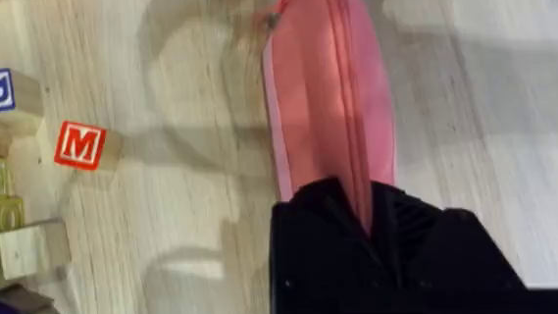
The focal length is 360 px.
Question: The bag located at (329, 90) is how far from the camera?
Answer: Roughly 0.181m.

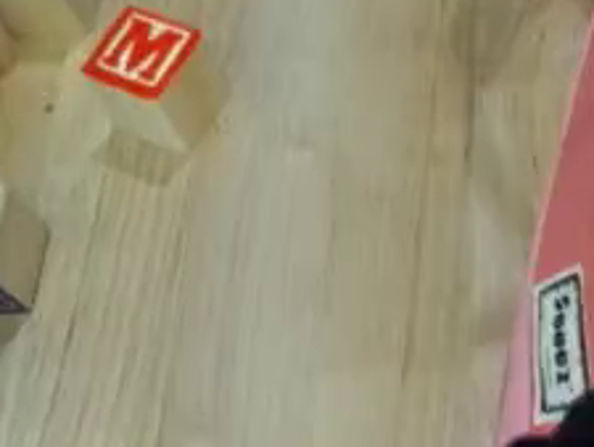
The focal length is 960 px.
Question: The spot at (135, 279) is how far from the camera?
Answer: Roughly 0.318m.

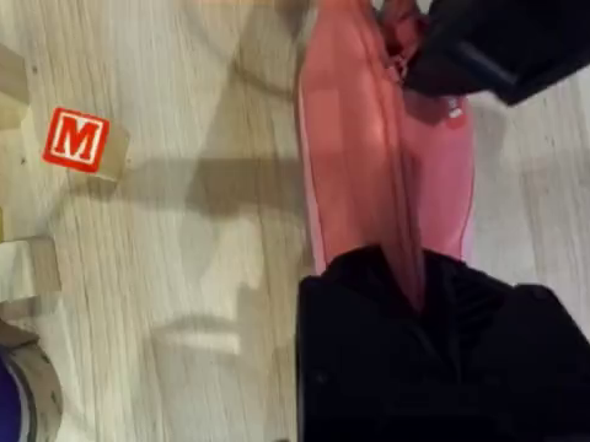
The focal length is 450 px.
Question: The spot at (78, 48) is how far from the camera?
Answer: Roughly 0.261m.

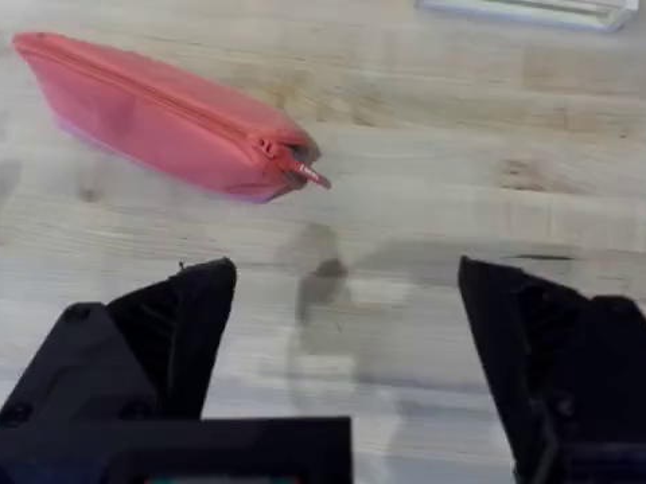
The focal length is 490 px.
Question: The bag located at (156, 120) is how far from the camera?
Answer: Roughly 0.361m.

